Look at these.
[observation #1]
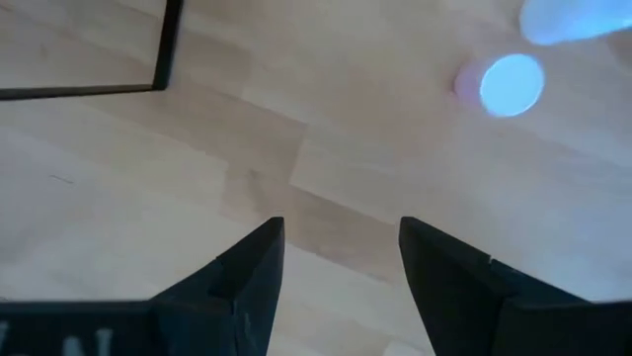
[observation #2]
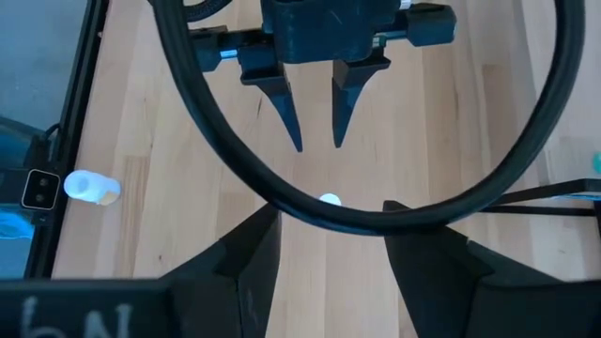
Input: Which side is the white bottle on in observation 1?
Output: Right
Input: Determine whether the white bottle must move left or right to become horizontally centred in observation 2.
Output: Right
